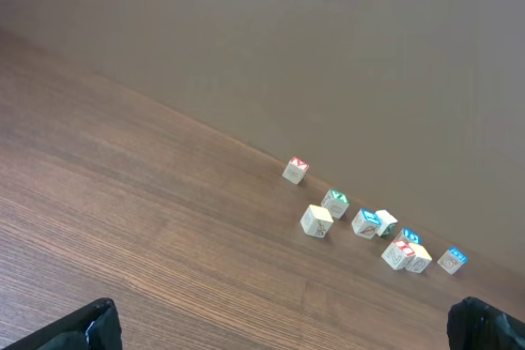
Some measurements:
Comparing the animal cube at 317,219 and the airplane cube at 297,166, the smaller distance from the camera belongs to the animal cube.
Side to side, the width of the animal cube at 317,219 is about 0.04 m.
